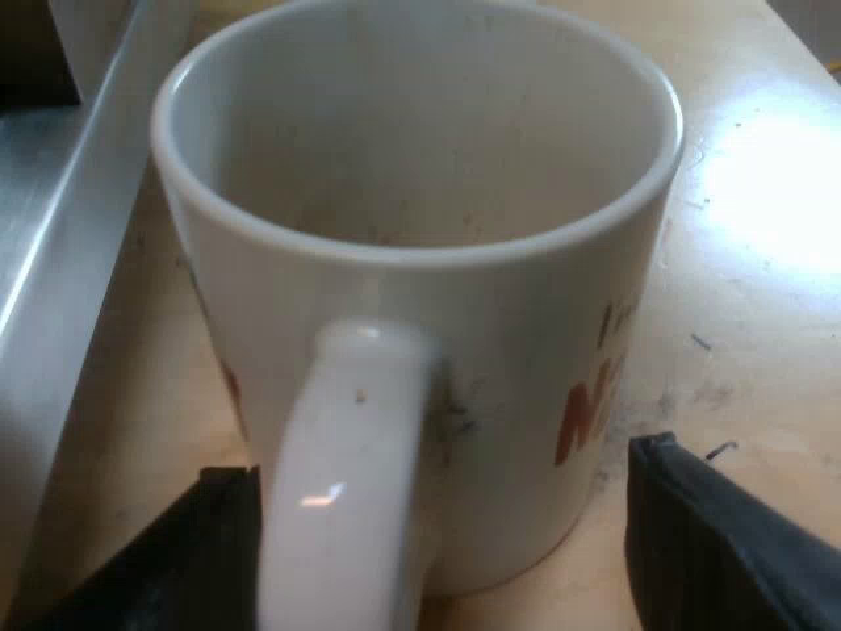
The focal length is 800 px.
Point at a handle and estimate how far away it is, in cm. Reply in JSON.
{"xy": [348, 487], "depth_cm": 9.3}
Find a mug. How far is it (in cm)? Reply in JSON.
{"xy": [526, 342], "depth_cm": 11.5}
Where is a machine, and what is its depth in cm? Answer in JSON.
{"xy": [66, 263], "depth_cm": 17.9}
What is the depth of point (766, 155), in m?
0.296
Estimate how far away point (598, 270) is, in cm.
11.4
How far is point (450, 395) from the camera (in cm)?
11.7
